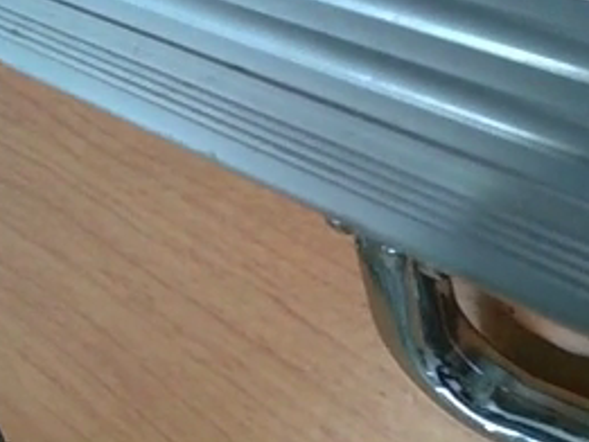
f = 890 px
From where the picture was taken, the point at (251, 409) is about 16.5 cm away.
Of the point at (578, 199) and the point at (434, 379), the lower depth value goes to the point at (578, 199).
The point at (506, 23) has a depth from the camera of 6.3 cm.
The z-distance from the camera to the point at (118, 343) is 18.9 cm.
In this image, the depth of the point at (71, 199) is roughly 19.5 cm.
